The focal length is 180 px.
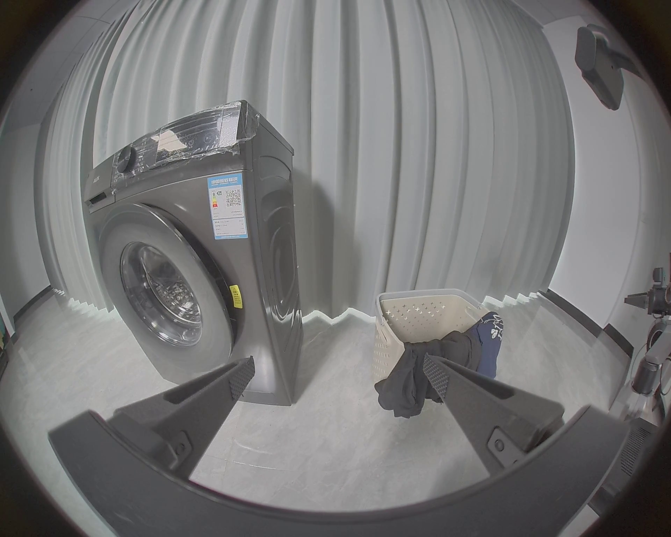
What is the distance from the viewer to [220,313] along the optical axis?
1.012 feet

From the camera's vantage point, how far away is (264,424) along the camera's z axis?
470 millimetres

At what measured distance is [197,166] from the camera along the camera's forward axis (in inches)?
9.40

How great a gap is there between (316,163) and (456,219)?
0.768m

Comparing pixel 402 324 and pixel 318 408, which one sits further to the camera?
pixel 402 324

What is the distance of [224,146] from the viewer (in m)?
0.224

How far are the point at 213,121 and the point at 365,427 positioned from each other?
870 mm

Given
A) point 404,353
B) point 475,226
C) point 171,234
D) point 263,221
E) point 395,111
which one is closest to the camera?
point 171,234

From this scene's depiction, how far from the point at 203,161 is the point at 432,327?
88.3 centimetres

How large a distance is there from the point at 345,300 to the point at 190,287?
31.42 inches

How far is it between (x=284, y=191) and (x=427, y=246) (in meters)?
0.799

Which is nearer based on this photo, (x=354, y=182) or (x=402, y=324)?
(x=402, y=324)

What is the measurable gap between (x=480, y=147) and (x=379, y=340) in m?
1.091

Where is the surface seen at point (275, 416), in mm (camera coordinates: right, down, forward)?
(-204, 517, 503)

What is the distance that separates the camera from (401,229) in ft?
2.876

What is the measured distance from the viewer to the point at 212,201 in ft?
0.875

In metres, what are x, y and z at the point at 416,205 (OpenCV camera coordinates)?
(0.387, -0.298, 0.794)

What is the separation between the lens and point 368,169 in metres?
0.763

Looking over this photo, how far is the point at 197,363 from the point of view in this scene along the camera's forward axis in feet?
1.268

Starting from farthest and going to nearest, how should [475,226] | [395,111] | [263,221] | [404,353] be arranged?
[475,226] → [395,111] → [404,353] → [263,221]

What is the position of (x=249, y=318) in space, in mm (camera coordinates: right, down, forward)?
(-187, 111, 367)

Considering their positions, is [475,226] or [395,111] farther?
[475,226]

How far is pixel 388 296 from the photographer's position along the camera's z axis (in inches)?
24.27
